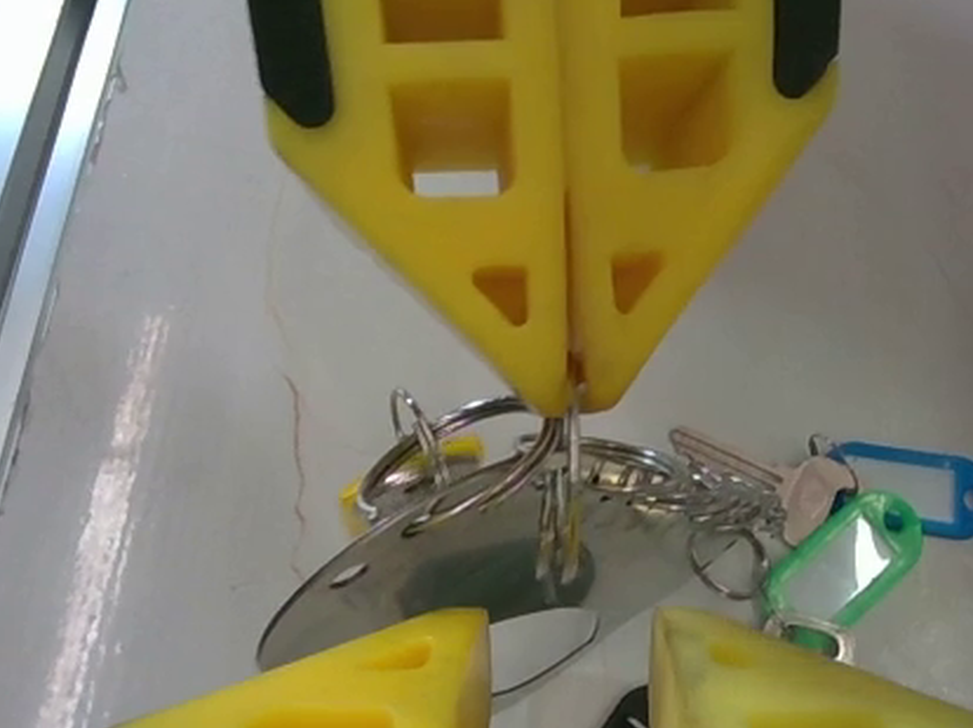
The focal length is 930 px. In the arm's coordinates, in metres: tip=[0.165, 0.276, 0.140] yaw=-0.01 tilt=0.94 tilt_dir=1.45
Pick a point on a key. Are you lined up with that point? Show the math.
Key: at (807, 489)
Going straight down, the gripper lands at: (483, 723)
Gap right in the image ≈ 0.081 m
Gap up in the image ≈ 0.058 m
Image right, in the arm's axes = (cos(yaw), sin(yaw)) = (cos(-0.01), sin(-0.01)) = (1.000, -0.010)
Image up, in the arm's axes = (-sin(yaw), cos(yaw)) = (0.010, 1.000)
Move = gap right * image right + gap up * image up = 0.081 * (1.000, -0.010) + 0.058 * (0.010, 1.000) = (0.082, 0.057) m
Goal = tip + move = (0.165, 0.276) + (0.082, 0.057) = (0.247, 0.333) m
Distance to move = sqrt(0.082^2 + 0.057^2) = 0.100 m
Lined up (within 0.02 m)? 0.100 >= 0.02, so no
